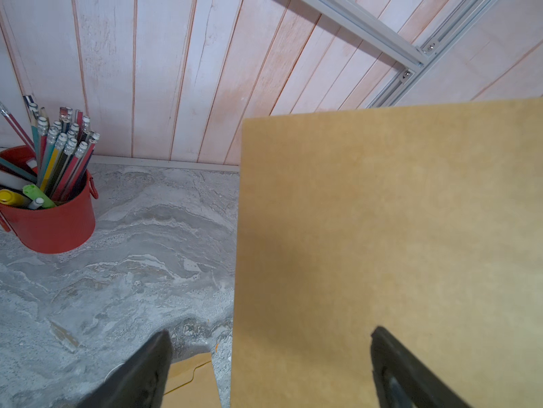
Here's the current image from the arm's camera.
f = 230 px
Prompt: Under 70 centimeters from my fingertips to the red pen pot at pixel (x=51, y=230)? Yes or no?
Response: Yes.

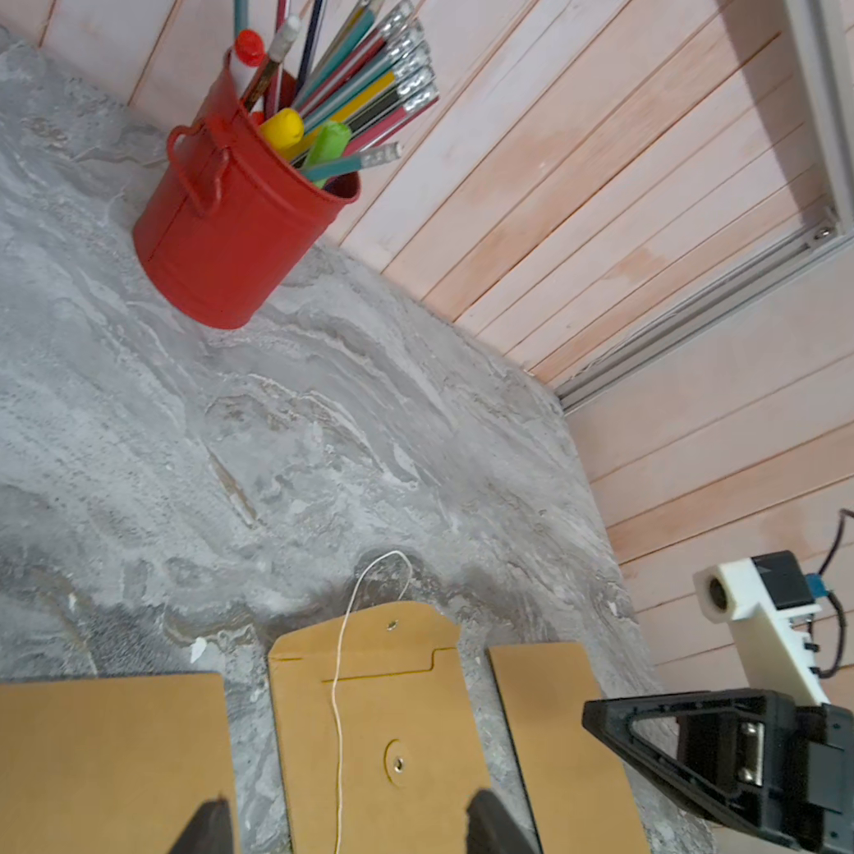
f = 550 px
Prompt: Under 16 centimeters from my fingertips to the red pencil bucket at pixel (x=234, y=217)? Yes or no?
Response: No.

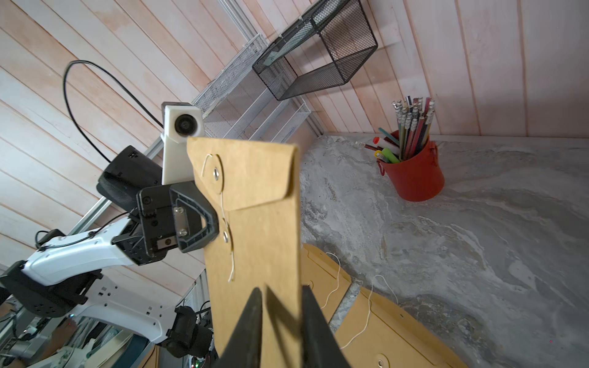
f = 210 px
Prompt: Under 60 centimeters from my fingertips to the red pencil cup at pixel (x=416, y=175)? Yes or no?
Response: Yes.

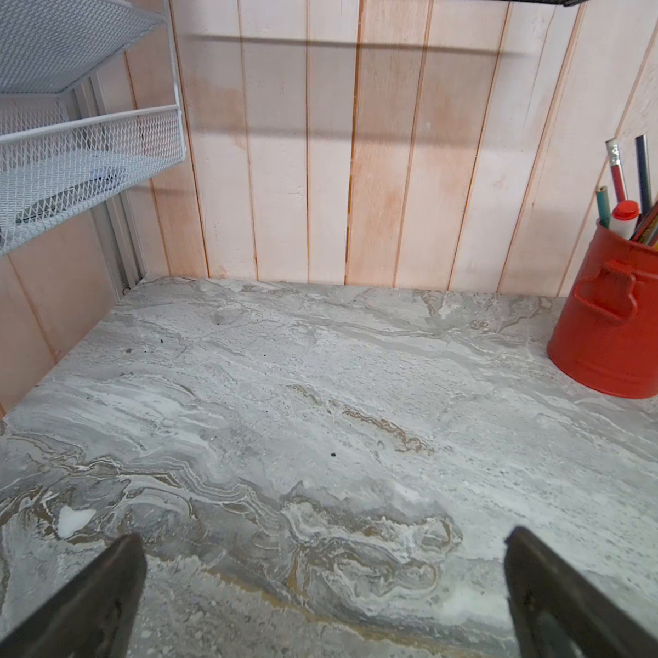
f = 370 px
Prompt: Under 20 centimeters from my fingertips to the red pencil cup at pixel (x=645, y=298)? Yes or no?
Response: No.

